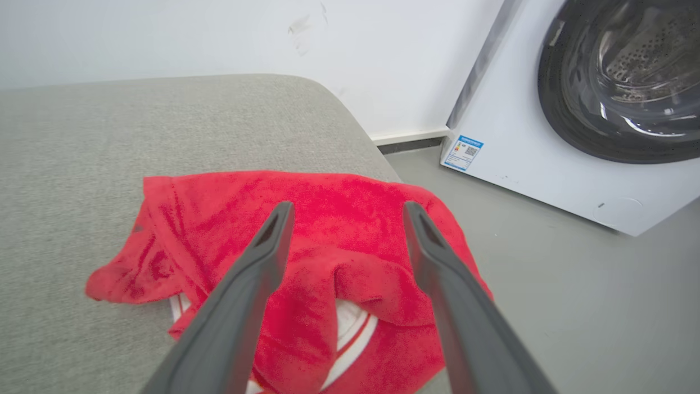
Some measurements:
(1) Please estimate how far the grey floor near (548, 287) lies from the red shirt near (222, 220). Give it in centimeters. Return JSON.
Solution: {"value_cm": 75.7}
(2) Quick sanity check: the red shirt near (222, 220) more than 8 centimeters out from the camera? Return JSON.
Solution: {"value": true}
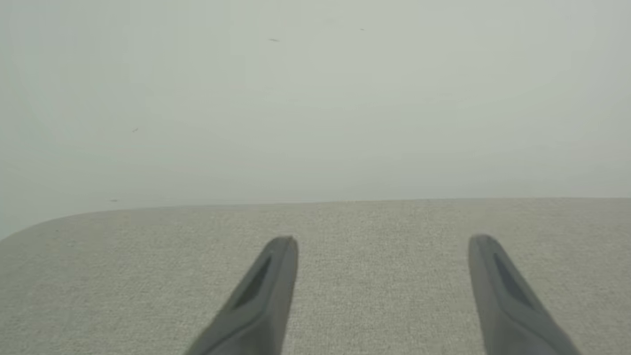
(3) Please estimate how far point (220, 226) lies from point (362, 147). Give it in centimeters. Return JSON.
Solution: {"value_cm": 26.2}
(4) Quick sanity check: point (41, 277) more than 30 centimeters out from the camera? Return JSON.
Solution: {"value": true}
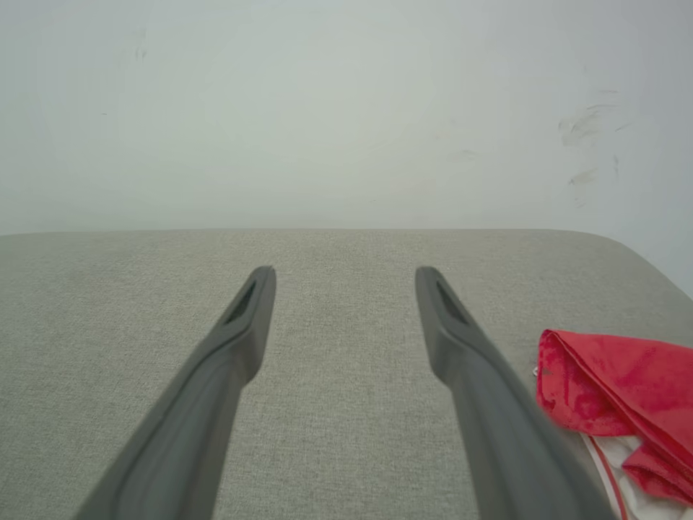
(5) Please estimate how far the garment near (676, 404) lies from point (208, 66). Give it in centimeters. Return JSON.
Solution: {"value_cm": 70.4}
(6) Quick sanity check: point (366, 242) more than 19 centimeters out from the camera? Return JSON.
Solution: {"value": true}
